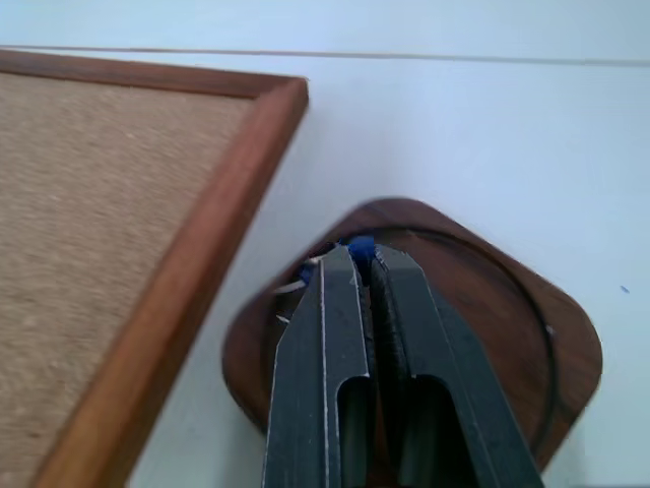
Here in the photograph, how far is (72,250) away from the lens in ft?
0.506

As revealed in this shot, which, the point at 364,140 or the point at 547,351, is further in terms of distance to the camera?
the point at 364,140

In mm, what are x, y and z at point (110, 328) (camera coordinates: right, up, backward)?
(-71, -29, -134)

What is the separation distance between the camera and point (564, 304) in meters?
0.116

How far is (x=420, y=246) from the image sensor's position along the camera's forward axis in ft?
0.433

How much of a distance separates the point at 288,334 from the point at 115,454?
0.075 meters

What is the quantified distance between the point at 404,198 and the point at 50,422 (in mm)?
135

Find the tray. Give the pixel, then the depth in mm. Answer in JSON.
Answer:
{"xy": [508, 325], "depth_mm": 113}

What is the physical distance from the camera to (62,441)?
109 millimetres

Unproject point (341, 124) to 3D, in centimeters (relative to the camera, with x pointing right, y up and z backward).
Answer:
(1.0, 5.5, -18.4)

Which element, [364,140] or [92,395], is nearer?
[92,395]

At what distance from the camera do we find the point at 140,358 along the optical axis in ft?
0.393

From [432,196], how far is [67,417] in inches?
5.64

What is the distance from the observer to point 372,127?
18.1 centimetres

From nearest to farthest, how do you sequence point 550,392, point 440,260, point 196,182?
point 550,392
point 440,260
point 196,182

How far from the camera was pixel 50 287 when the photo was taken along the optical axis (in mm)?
145

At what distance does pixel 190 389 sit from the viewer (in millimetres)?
121

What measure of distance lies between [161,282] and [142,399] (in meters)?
0.038
